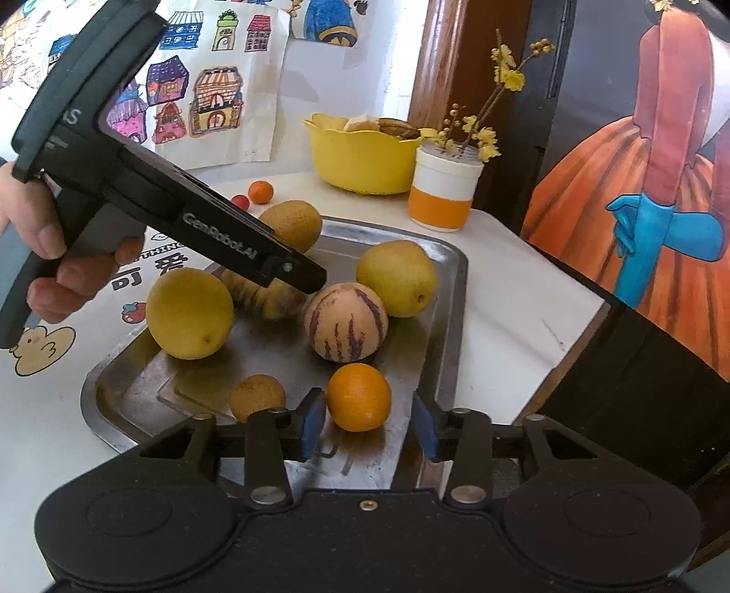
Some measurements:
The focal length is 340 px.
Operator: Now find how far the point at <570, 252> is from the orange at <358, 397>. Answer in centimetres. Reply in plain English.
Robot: Somewhere around 65.1 cm.
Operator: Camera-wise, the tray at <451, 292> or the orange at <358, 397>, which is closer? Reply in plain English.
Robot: It's the orange.
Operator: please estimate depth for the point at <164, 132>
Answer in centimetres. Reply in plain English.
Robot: Maybe 34.9 cm.
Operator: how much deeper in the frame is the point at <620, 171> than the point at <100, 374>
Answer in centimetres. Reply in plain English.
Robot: Looks like 30.7 cm.
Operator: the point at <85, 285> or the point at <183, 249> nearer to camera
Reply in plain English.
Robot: The point at <85, 285> is closer.
